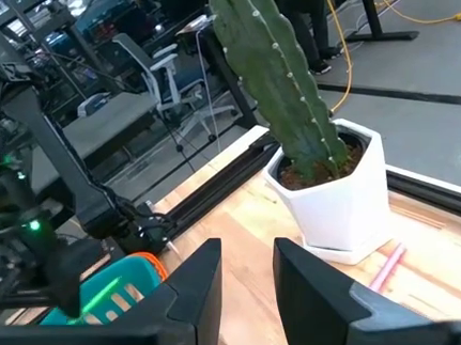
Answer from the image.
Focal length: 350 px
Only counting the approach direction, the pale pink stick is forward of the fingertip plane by 26 cm.
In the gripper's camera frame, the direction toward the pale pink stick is down.
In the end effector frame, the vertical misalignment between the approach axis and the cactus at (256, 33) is 8 cm up.
